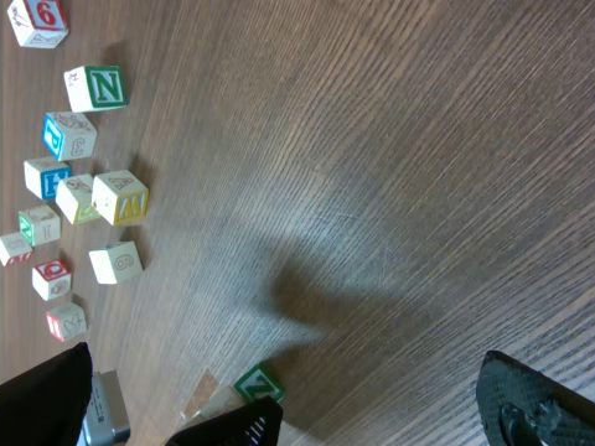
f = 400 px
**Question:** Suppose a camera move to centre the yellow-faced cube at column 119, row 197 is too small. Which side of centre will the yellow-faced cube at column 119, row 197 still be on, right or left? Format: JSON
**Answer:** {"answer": "left"}

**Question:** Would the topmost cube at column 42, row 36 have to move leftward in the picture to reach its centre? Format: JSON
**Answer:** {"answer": "no"}

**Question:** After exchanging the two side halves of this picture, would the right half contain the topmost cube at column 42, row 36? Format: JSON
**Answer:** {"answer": "yes"}

